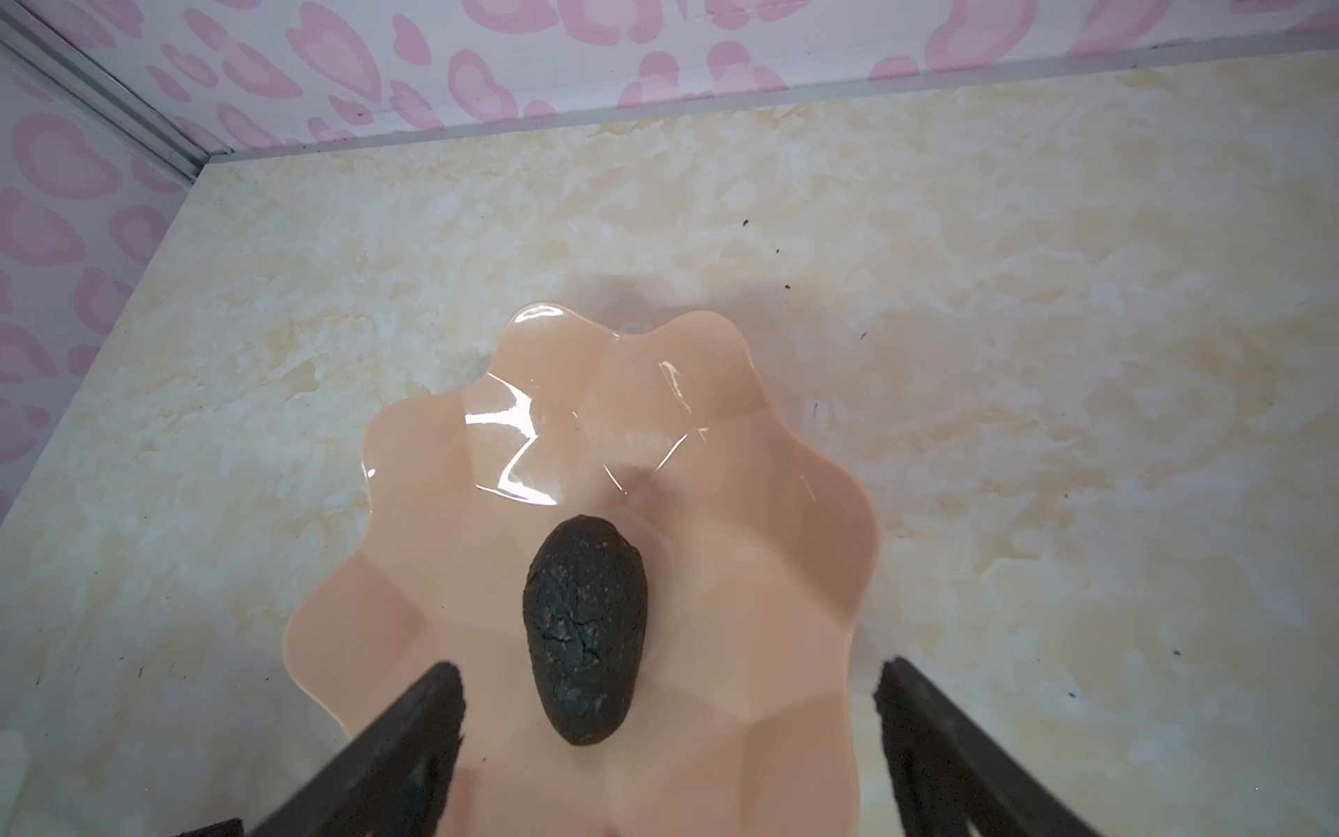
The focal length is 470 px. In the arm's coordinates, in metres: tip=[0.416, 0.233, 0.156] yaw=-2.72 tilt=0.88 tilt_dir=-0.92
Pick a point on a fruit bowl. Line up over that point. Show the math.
Fruit bowl: at (630, 428)
Going straight down, the gripper lands at: (735, 647)
Gap right in the picture ≈ -0.050 m
Gap up in the picture ≈ 0.099 m
Picture right, in the arm's axes = (cos(yaw), sin(yaw)) = (cos(-2.72), sin(-2.72)) = (-0.912, -0.409)
Picture up, in the arm's axes = (-sin(yaw), cos(yaw)) = (0.409, -0.912)
Move = gap right × picture right + gap up × picture up = -0.050 × (-0.912, -0.409) + 0.099 × (0.409, -0.912) = (0.086, -0.070) m
New position = tip + move = (0.416, 0.233) + (0.086, -0.070) = (0.502, 0.163) m
Length of the move = √(0.086² + (-0.070)²) = 0.111 m
Lined up before the move (within 0.02 m)? 0.111 ≥ 0.02, so no
